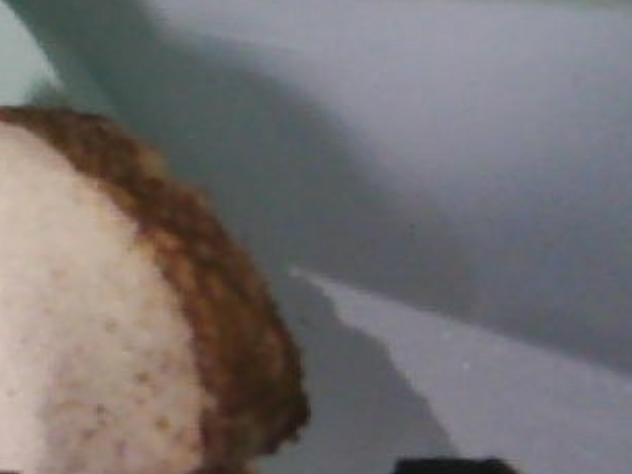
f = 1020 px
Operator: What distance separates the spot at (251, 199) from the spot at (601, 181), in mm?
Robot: roughly 52 mm
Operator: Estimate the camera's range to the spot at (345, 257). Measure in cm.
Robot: roughly 14.4 cm
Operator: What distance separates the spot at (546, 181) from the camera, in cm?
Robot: roughly 12.7 cm
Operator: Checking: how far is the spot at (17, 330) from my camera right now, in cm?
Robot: roughly 13.5 cm
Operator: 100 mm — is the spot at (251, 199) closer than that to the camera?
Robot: nope
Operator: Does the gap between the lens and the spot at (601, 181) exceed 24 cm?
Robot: nope
